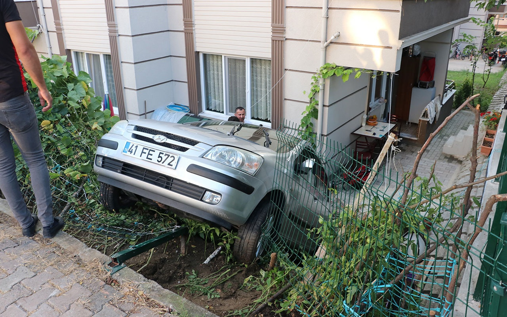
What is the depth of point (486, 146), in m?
7.711
